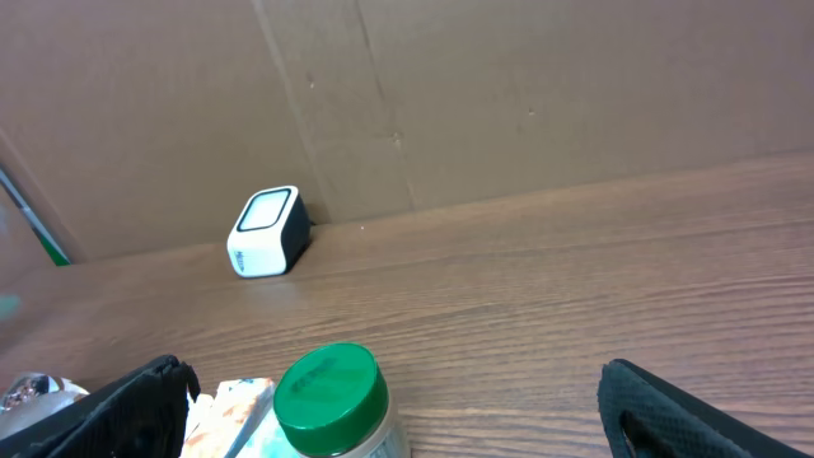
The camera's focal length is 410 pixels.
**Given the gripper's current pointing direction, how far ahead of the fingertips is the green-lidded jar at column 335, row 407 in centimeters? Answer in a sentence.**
The green-lidded jar at column 335, row 407 lies ahead of the gripper tips, along the gripper axis, by 9.4 centimeters.

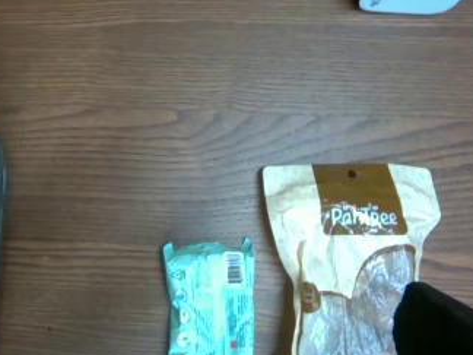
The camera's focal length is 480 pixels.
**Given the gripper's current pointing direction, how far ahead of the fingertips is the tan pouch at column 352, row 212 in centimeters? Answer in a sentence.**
The tan pouch at column 352, row 212 lies ahead of the gripper tips, along the gripper axis, by 25.3 centimeters.

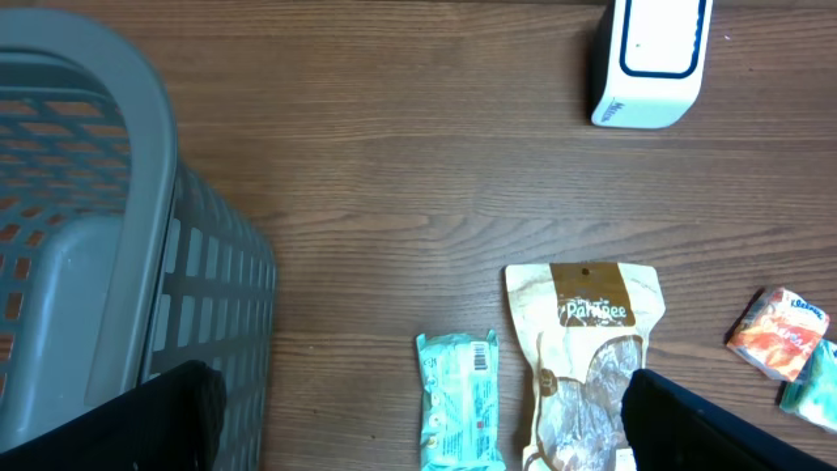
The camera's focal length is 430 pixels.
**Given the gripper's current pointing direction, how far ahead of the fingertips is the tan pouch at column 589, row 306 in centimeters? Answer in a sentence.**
The tan pouch at column 589, row 306 lies ahead of the gripper tips, along the gripper axis, by 25.2 centimeters.

